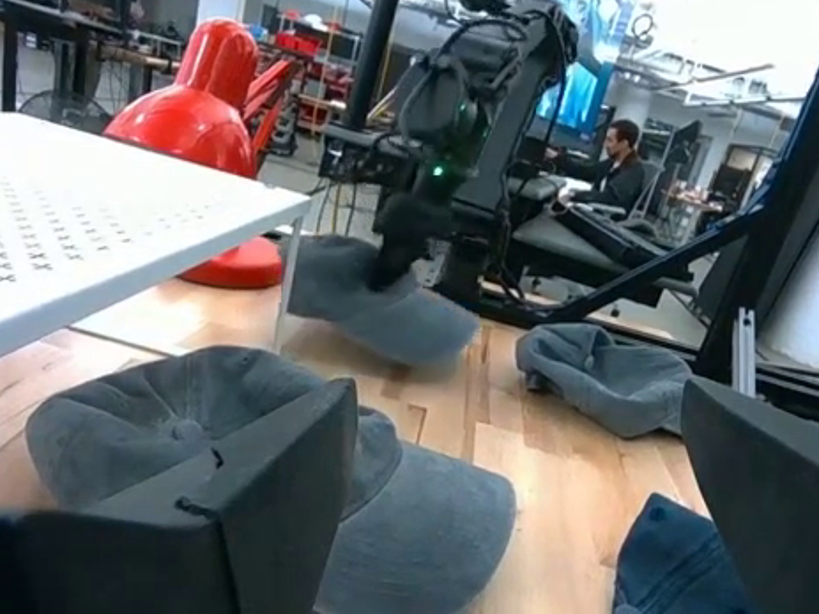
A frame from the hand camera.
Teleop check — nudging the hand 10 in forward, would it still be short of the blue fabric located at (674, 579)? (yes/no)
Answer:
No
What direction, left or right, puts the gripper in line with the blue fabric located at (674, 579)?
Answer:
right
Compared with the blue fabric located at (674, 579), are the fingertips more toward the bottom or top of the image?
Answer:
Top
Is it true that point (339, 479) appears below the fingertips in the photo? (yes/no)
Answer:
Yes
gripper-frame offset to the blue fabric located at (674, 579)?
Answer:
Right by 4.0 in, then down by 7.7 in, then forward by 5.7 in
